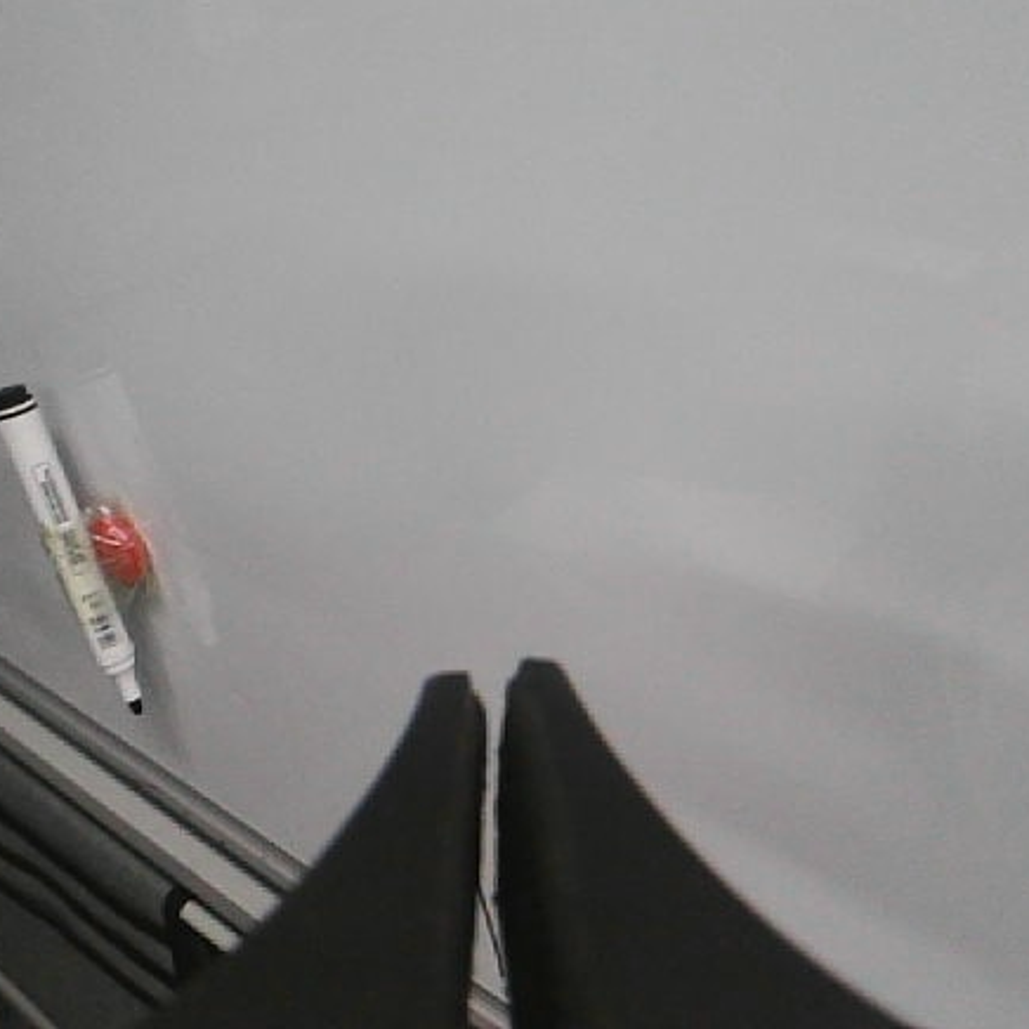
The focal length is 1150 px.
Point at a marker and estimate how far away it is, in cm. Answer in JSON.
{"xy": [12, 404], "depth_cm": 40.2}
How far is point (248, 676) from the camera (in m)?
0.430
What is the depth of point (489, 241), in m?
0.265
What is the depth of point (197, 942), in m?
0.598
